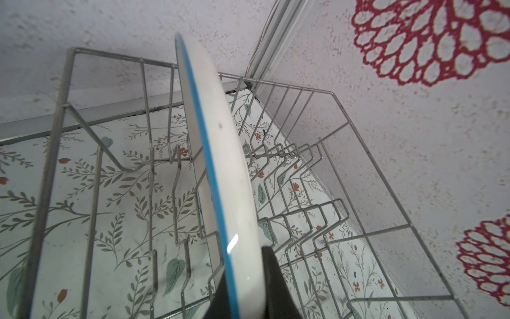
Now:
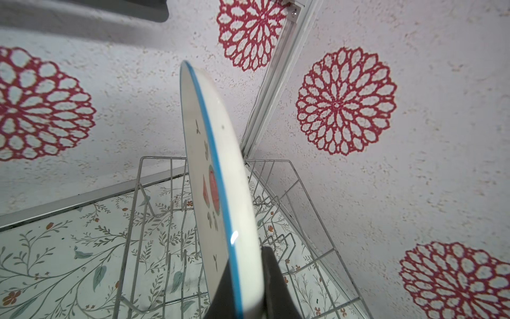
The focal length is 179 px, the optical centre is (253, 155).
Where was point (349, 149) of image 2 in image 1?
[440, 76]
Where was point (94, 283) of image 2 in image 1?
[11, 301]
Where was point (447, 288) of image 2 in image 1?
out of view
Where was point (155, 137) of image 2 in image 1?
[105, 24]
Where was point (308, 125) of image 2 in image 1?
[371, 34]
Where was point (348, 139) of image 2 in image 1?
[446, 58]
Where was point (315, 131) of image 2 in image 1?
[382, 46]
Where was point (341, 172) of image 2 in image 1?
[411, 113]
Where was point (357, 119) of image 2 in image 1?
[483, 15]
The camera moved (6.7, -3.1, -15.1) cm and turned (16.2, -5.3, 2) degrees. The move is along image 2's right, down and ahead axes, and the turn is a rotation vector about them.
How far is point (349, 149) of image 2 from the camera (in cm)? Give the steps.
Same point in image 1: (440, 76)
Lens distortion: small
Corrected for the turn = (440, 76) rotated by (-16.2, 5.3, -2) degrees = (457, 120)
Shift in x = 457 − 349 = 108 px
Pixels from centre = 457 − 253 = 204 px
Depth = (focal length × move right − pixels from centre × move ahead) / shift = (179 × 6.7 − 204 × (-15.1)) / 108 = (1199.3 − (-3080.4)) / 108 = 4279.7 / 108 = 39.6 cm
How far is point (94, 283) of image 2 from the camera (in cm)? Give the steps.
Same point in image 1: (11, 301)
Lens distortion: small, but non-square pixels can throw off triangulation
Depth ≈ 27.3 cm
